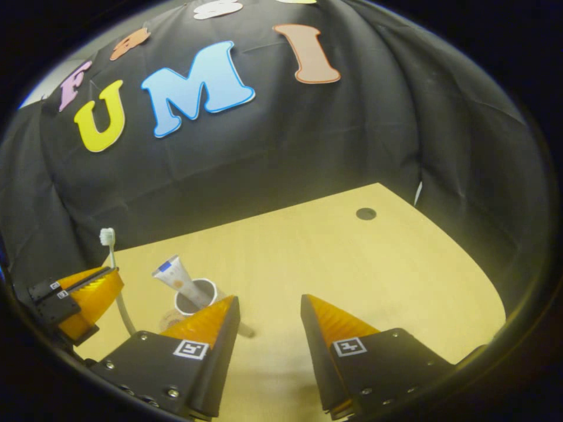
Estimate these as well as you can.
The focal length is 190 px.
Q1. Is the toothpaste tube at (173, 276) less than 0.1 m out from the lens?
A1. nope

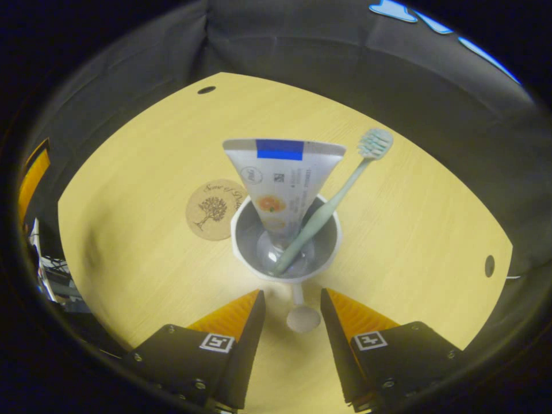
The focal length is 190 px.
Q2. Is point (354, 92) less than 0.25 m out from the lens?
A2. nope

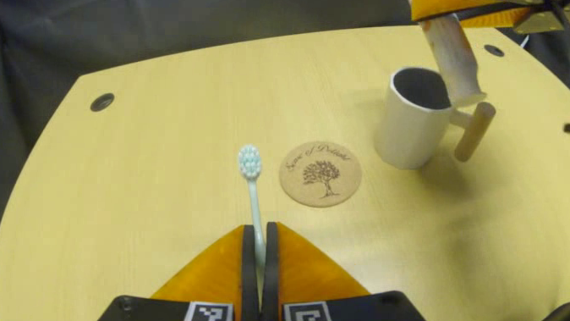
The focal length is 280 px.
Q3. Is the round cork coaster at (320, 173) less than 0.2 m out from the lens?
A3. nope

